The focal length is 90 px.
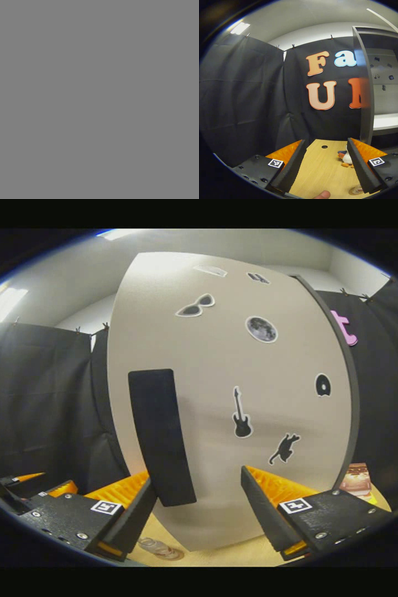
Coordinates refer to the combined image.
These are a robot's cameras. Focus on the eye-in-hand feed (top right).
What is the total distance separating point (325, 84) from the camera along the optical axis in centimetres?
89.3

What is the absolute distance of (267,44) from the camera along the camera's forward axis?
0.98 meters

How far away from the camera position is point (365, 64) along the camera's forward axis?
28.6 cm

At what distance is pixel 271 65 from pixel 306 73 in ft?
1.54

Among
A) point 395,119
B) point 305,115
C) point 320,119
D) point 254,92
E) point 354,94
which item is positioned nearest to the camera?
point 395,119

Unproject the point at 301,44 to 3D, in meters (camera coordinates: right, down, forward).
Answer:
(-0.028, -0.930, 1.096)

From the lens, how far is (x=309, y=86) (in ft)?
3.27

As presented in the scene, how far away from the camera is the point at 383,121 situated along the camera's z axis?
0.28m

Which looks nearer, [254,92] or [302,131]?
[254,92]

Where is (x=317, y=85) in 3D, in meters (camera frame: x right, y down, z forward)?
(0.201, -0.172, 0.947)

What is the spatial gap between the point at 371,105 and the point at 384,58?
589mm

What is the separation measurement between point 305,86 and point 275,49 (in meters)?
0.81

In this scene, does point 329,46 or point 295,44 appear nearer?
point 329,46

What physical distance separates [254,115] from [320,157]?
2.342 feet

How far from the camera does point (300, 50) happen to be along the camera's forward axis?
1089 mm

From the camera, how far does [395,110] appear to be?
14.08 inches

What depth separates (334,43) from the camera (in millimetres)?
849
